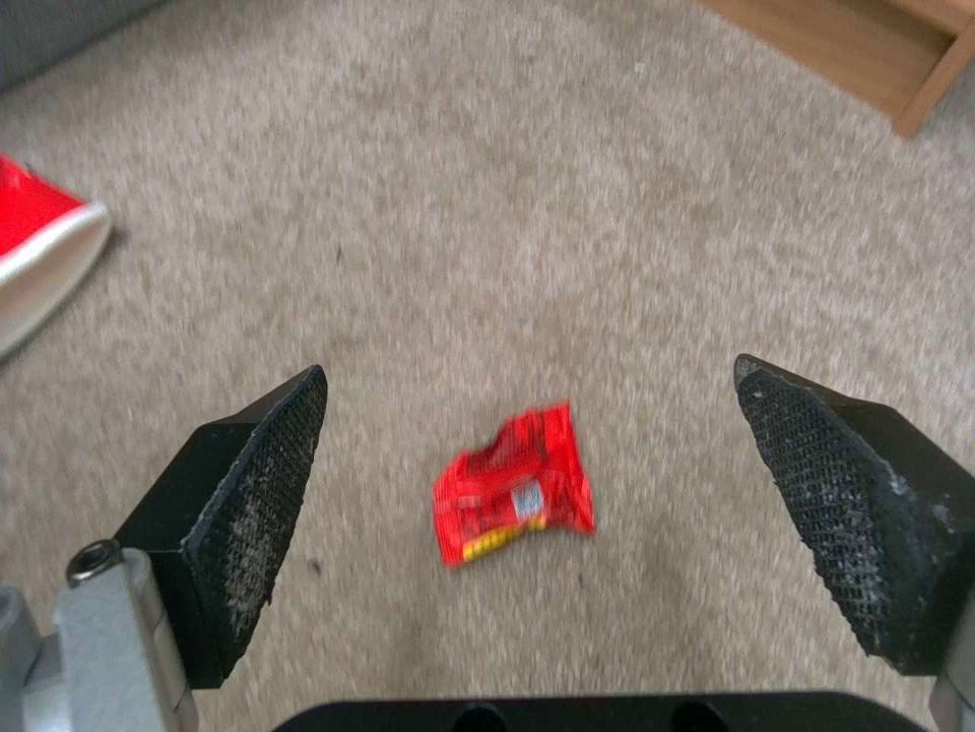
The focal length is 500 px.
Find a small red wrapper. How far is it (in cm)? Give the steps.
Pixel: (499, 491)
Opposite edges: (433, 501), (581, 467)
Span in the image = √((581 - 433)² + (501 - 467)²) = 152 px
Real span ≈ 6.9 cm
Depth = focal length × real span / span in the image = 500 × 6.9 / 152 = 22.7 cm
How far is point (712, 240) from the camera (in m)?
0.318
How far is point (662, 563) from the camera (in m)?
0.231
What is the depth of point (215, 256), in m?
0.273
